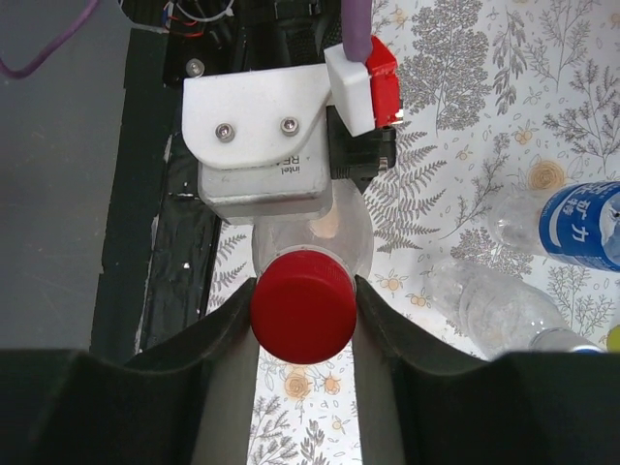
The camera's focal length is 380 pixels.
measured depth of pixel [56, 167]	415 millimeters
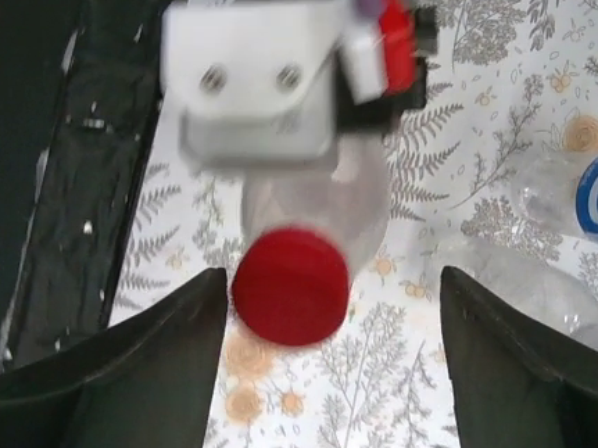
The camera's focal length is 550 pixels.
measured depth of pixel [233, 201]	422 millimeters
